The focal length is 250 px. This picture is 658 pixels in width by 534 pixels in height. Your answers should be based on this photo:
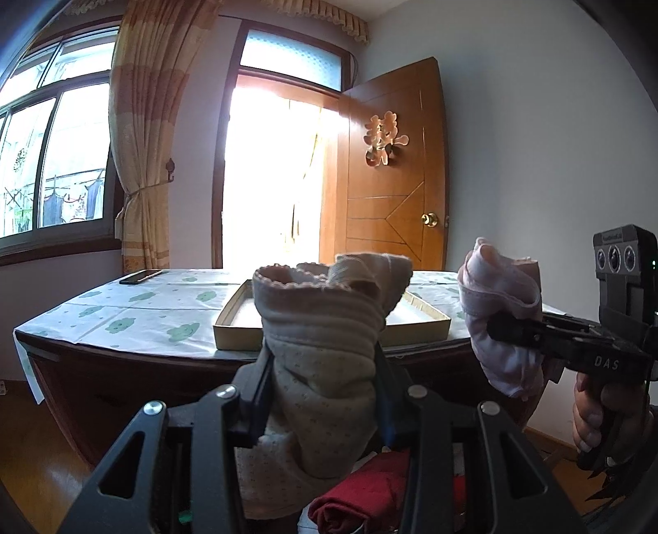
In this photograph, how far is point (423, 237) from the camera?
1105mm

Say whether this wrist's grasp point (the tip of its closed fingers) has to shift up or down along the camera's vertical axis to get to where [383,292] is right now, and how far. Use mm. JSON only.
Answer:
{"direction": "up", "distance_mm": 30}

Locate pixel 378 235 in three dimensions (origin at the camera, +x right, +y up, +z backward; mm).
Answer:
(304, 244, -1322)

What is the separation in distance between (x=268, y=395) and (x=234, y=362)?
7.26 inches

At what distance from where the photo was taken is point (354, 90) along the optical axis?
50.88 inches

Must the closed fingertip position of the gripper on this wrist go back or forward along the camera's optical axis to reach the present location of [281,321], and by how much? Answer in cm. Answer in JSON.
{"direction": "back", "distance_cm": 4.3}

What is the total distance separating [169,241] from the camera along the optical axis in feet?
3.627

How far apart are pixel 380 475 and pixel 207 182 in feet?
4.490

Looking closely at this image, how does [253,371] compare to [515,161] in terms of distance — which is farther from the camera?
[515,161]

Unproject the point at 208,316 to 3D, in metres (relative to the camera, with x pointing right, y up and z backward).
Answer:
(-0.179, -0.056, -0.365)

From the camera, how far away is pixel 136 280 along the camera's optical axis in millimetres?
536

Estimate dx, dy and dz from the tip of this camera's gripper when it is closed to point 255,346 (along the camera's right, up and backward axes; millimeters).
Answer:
(-75, -40, -140)

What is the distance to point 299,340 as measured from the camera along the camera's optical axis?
0.084 meters

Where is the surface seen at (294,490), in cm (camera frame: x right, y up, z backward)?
(-1.2, -8.8, -7.7)

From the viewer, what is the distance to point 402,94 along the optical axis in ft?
3.357

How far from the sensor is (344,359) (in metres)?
0.080

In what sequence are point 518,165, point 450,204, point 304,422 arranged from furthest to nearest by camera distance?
point 450,204 → point 518,165 → point 304,422

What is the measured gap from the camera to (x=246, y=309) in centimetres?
40.3

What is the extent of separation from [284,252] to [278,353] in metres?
2.986

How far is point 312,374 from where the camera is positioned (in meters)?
0.080

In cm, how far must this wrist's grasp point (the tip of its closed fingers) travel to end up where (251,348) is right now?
16.6

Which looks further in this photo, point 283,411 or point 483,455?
point 283,411

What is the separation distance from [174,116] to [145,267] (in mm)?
786

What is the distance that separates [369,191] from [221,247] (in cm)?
87.0

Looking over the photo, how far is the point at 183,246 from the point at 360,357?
4.308ft

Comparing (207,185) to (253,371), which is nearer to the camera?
(253,371)

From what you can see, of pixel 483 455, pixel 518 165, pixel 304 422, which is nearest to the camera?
pixel 483 455
